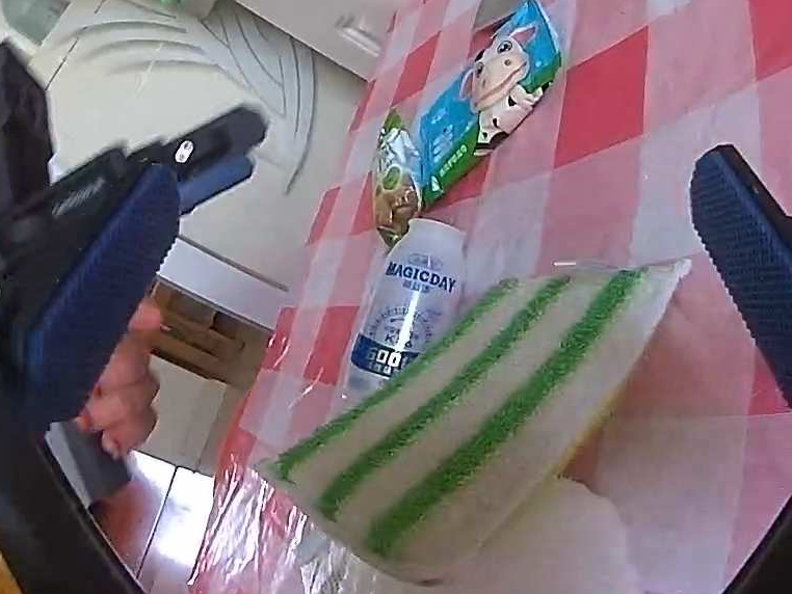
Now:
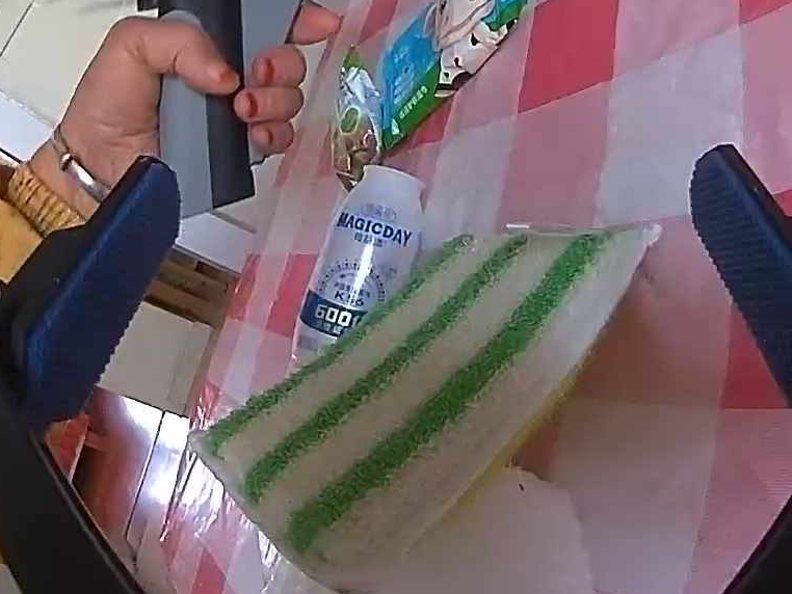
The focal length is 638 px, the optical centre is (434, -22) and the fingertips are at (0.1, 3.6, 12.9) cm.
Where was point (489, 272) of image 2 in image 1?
[536, 307]
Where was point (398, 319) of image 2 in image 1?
[454, 353]
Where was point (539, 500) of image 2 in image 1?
[587, 507]
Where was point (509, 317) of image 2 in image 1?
[559, 343]
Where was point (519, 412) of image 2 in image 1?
[569, 428]
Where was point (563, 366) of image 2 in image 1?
[606, 387]
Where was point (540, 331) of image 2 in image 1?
[588, 355]
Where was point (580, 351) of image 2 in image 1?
[621, 374]
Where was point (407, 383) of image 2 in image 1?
[469, 405]
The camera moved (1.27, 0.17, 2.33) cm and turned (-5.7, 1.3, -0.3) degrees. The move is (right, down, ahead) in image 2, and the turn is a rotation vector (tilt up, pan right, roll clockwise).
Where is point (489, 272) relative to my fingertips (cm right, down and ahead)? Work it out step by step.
Match in image 1: (536, 307)
Lens distortion: too large to triangulate
Estimated depth ≈ 18.1 cm
Right of the camera ≈ 1.7 cm
Down from the camera ≈ 9.0 cm
Offset = (right, down, depth) - fingertips = (1.7, 9.0, 18.1) - (0.1, 3.6, 12.9) = (1.6, 5.4, 5.2) cm
Between the fingers? no
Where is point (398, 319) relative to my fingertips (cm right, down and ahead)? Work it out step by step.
Match in image 1: (454, 353)
Lens distortion: too large to triangulate
Estimated depth ≈ 17.8 cm
Right of the camera ≈ -1.1 cm
Down from the camera ≈ 10.6 cm
Offset = (right, down, depth) - fingertips = (-1.1, 10.6, 17.8) - (0.1, 3.6, 12.9) = (-1.2, 7.0, 4.9) cm
Between the fingers? no
